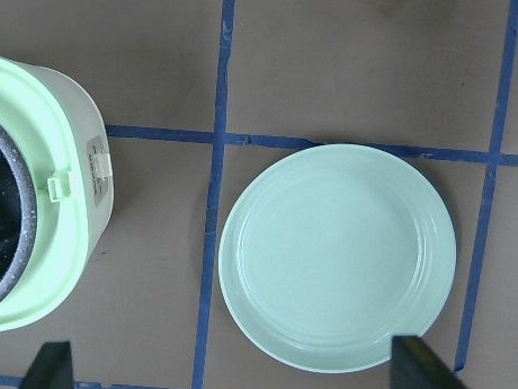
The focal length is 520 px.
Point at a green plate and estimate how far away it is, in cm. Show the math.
Position in the image: (338, 253)
Edges: (240, 328), (433, 187)
Span in pixels = √((433 - 240)² + (328 - 187)²) = 239 px
True span ≈ 20.3 cm
Depth = focal length × true span / span in pixels = 520 × 20.3 / 239 = 44.2 cm
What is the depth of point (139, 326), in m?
0.48
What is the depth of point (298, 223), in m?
0.45
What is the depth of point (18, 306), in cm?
30.8
